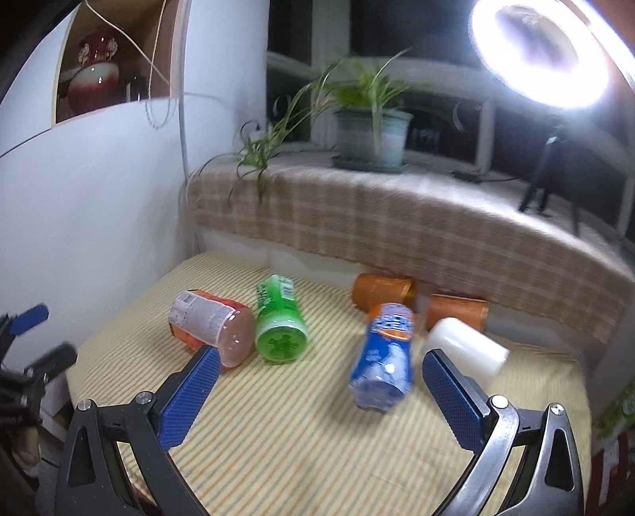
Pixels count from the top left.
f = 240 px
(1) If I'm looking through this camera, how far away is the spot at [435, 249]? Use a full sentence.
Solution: Seen from the camera, the spot at [435, 249] lies at a depth of 320 mm.
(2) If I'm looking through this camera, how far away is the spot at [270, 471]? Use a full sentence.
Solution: Seen from the camera, the spot at [270, 471] lies at a depth of 178 mm.
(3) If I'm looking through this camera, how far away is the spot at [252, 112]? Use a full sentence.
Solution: Seen from the camera, the spot at [252, 112] lies at a depth of 596 mm.
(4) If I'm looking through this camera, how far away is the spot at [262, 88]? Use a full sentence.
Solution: Seen from the camera, the spot at [262, 88] lies at a depth of 587 mm.
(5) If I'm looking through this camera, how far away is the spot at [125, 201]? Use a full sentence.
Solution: Seen from the camera, the spot at [125, 201] lies at a depth of 373 mm.
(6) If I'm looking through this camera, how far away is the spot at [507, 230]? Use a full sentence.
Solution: Seen from the camera, the spot at [507, 230] lies at a depth of 254 mm.
